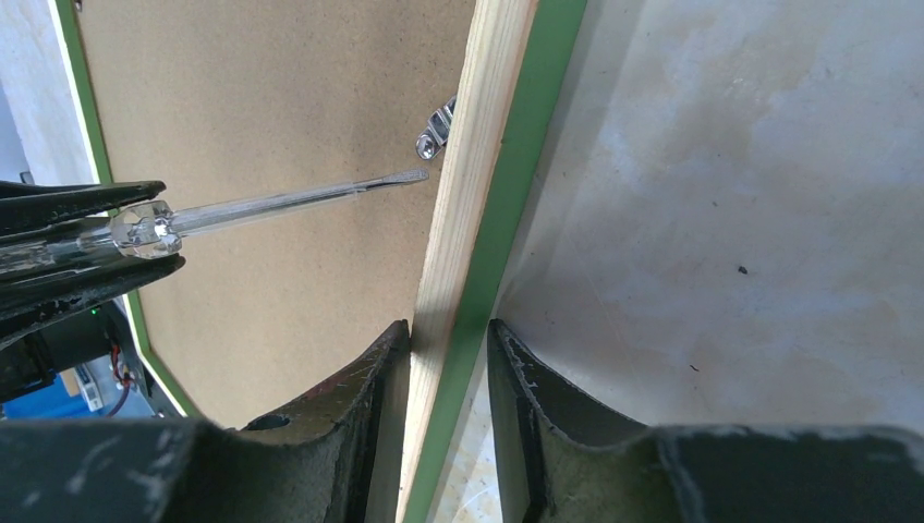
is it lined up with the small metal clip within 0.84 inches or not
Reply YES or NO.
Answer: NO
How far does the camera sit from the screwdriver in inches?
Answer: around 4.2 inches
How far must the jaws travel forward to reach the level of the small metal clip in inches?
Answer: around 1.3 inches
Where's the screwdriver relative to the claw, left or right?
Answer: left
